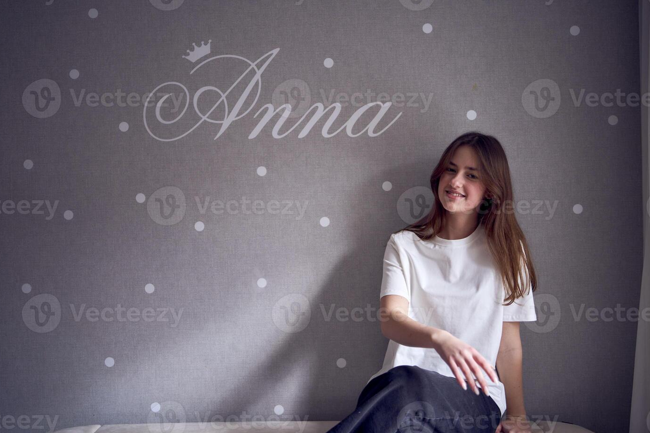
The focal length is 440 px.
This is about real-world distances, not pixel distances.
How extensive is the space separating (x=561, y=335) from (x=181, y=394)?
4.28 feet

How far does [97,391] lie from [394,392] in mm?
1044

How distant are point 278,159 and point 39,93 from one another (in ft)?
2.82

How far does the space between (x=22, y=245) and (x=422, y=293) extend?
4.51 ft

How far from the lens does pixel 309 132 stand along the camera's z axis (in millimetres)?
1503

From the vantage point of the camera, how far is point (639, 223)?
1.47 meters

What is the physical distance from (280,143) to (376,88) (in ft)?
1.22

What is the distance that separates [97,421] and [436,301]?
124 cm

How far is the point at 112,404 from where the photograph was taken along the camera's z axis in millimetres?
1529

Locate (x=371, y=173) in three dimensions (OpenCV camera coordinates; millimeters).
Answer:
(155, -146, 1496)

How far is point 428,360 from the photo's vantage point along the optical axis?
1364mm

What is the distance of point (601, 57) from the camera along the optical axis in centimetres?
147

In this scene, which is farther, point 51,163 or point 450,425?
point 51,163

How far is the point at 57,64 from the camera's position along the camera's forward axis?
1.53 m

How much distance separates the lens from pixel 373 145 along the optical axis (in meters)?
1.49

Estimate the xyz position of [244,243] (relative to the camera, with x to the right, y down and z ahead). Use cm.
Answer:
(-27, 9, 151)

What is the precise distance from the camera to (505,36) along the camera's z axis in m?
1.48

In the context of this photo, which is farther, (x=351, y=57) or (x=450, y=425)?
(x=351, y=57)

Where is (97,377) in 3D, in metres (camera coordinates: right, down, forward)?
(-0.79, 0.56, 1.53)

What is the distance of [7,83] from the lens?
1536 millimetres

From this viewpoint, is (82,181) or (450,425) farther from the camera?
(82,181)
